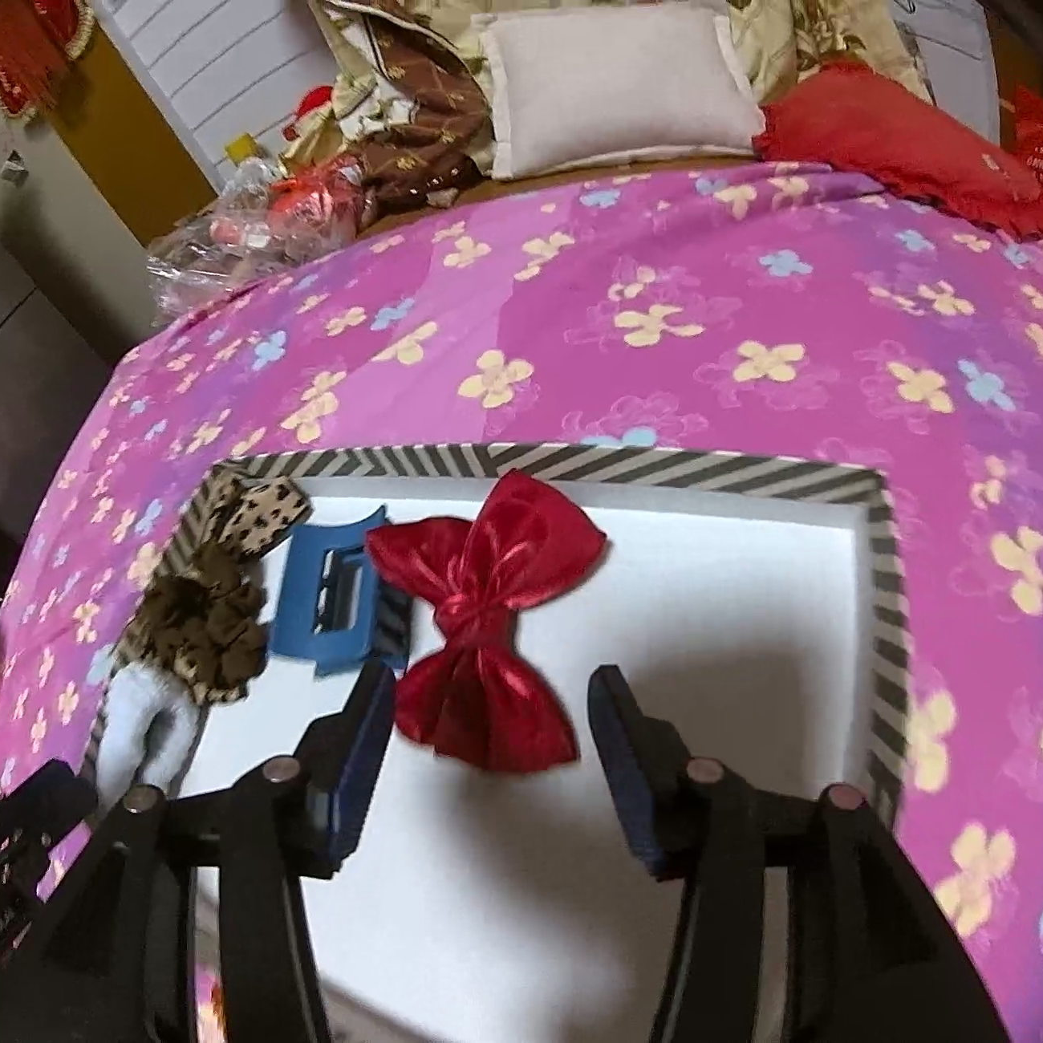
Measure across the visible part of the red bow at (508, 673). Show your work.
Actual span ≈ 9.5 cm
Opposite edges: (482, 506), (524, 775)
Span in pixels = √((524 − 482)² + (775 − 506)²) = 272 px
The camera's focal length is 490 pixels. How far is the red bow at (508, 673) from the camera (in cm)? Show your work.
Distance = focal length × actual span / span in pixels = 490 × 9.5 / 272 = 17.1 cm
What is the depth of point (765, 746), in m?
0.13
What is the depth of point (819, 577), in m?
0.15
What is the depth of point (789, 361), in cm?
20.0
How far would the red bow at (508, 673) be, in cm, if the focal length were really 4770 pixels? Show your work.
Distance = focal length × actual span / span in pixels = 4770 × 9.5 / 272 = 166.6 cm
